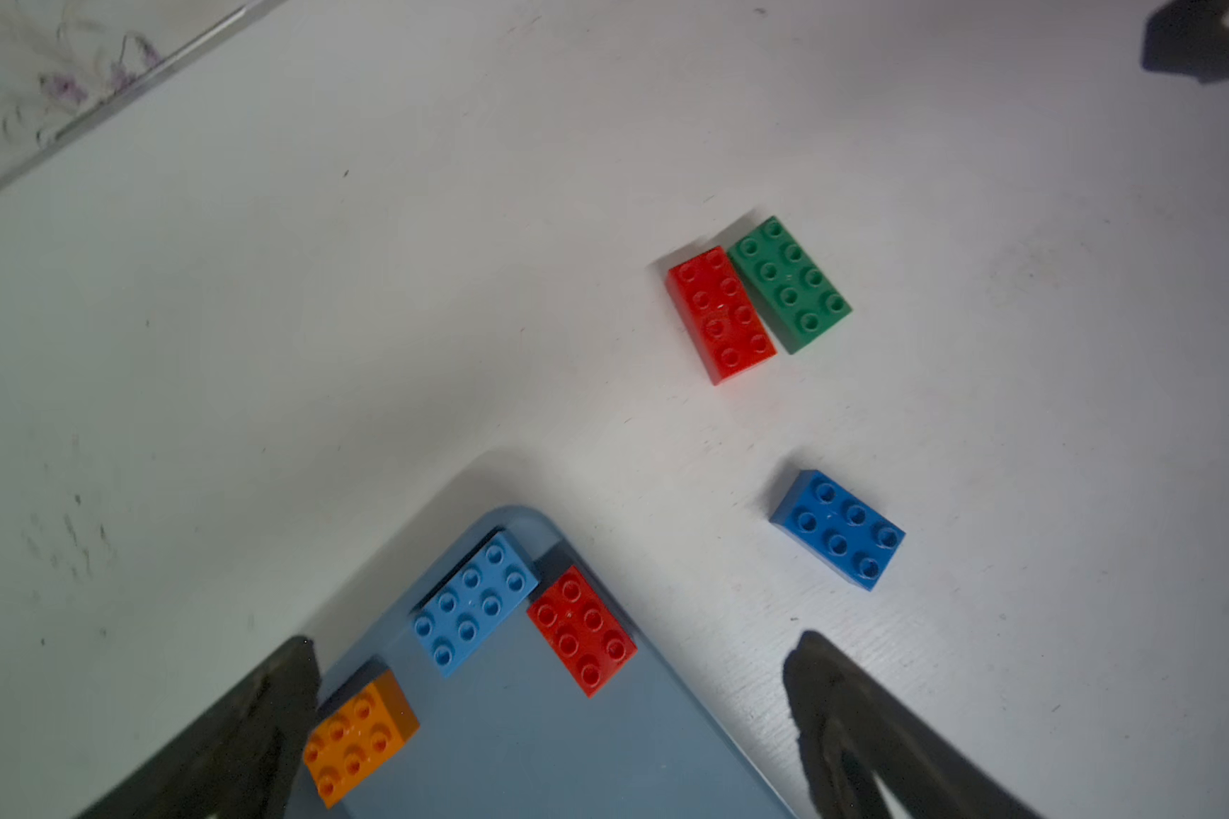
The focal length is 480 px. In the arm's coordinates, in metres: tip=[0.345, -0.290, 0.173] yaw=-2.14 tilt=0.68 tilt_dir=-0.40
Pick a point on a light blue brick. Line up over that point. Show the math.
Light blue brick: pixel (474, 598)
Where the gripper would land: (599, 553)
Gap right in the picture ≈ -0.063 m
Gap up in the picture ≈ -0.019 m
Picture right, in the arm's axes = (cos(yaw), sin(yaw)) = (cos(-2.14), sin(-2.14)) = (-0.539, -0.842)
Picture up, in the arm's axes = (-sin(yaw), cos(yaw)) = (0.842, -0.539)
Move = gap right × picture right + gap up × picture up = -0.063 × (-0.539, -0.842) + (-0.019) × (0.842, -0.539) = (0.018, 0.063) m
New position = tip + move = (0.345, -0.290) + (0.018, 0.063) = (0.363, -0.227) m
Length of the move = √(0.018² + 0.063²) = 0.066 m
Already lined up (within 0.02 m)? 0.066 ≥ 0.02, so no
